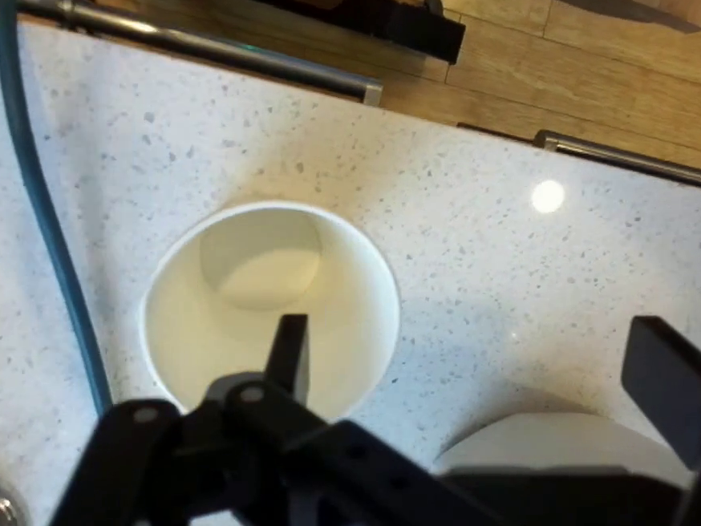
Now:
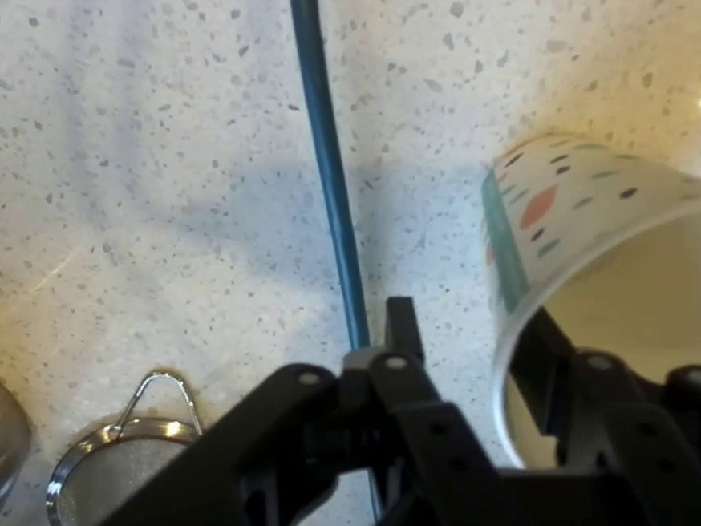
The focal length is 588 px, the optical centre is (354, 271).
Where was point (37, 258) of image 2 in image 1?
out of view
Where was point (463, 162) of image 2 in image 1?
[171, 226]
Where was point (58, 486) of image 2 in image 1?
out of view
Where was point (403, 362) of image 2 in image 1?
on the gripper
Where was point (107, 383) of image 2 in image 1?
out of view
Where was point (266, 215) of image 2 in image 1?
[9, 270]
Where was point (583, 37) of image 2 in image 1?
[247, 137]
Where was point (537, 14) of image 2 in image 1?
[210, 121]
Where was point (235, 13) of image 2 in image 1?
out of view
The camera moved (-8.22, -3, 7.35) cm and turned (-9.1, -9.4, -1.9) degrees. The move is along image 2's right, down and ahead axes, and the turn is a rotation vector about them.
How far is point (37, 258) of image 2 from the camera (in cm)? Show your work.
In image 1: out of view, so can't triangulate
Depth by eye ~ 23.3 cm
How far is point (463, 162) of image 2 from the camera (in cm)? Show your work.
In image 1: (171, 226)
Lens distortion: small
Corrected for the turn = (171, 226) rotated by (9.1, 9.4, 1.9) degrees = (273, 129)
Shift in x = 273 - 463 = -190 px
Pixels from centre = 273 - 354 = -81 px
Depth = (focal length * move right - pixels from centre * move ahead) / shift = (588 * (-8.22) - (-81) * 7.35) / (-190) = (-4833.36 - (-595.35)) / (-190) = -4238.01 / (-190) = 22.3 cm
